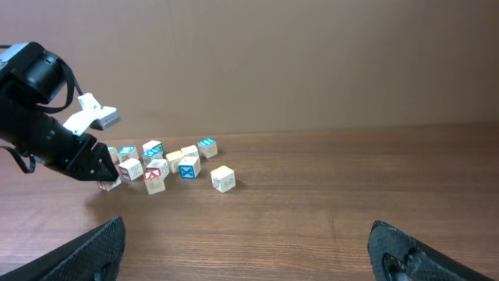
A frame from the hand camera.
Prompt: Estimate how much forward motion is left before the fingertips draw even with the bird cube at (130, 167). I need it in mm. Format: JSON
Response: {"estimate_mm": 334}

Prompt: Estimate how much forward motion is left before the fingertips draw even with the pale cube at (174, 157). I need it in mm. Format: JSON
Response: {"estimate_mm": 355}

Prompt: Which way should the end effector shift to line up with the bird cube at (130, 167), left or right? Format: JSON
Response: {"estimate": "left"}

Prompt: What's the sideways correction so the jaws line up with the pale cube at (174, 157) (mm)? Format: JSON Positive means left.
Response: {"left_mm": 143}

